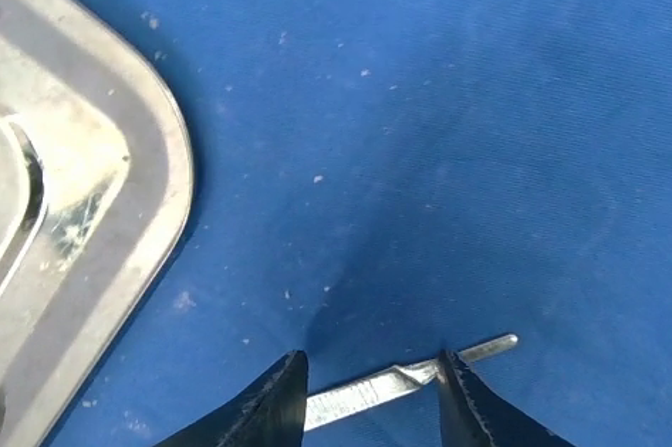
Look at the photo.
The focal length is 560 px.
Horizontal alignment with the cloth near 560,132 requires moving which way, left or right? Right.
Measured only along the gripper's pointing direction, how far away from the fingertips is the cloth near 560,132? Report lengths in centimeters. 3.1 centimeters.
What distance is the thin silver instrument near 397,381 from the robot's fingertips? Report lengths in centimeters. 1.3 centimeters.
